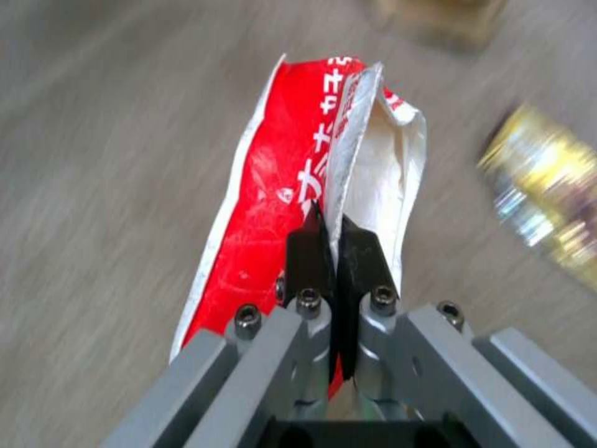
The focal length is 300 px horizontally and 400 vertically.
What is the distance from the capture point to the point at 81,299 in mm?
227

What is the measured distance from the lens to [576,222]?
0.242m

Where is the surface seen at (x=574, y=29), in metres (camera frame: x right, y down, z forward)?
(0.309, -0.166, 0.340)

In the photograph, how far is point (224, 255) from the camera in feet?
0.501

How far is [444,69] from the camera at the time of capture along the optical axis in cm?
32.0

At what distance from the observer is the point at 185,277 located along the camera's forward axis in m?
0.233

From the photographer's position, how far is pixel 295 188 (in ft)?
0.497

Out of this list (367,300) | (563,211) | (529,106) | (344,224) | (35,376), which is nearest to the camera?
(367,300)

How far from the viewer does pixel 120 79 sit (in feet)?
1.089

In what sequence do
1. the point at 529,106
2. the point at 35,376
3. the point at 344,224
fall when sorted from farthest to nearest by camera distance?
the point at 529,106 > the point at 35,376 > the point at 344,224

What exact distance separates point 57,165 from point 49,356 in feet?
0.468

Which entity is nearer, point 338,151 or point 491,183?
point 338,151

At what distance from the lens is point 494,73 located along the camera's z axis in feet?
1.037

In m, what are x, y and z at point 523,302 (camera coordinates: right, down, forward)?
(0.162, 0.041, 0.218)

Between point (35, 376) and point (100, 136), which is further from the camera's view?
point (100, 136)

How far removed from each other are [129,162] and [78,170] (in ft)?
0.157

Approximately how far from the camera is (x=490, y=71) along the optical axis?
317mm

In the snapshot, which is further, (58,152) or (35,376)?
(58,152)

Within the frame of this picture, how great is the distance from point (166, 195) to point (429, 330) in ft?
0.804

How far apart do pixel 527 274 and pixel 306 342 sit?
0.727 ft

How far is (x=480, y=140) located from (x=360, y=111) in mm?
213

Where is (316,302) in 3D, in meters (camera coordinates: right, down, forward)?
(0.005, 0.017, 0.090)

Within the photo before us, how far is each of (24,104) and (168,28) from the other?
0.538 ft
